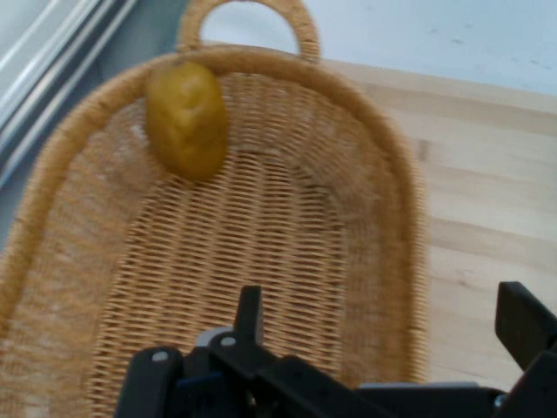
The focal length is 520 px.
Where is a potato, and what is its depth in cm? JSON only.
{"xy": [184, 117], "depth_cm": 36.5}
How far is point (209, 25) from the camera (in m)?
0.542
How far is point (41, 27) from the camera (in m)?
0.572
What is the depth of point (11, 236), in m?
0.338
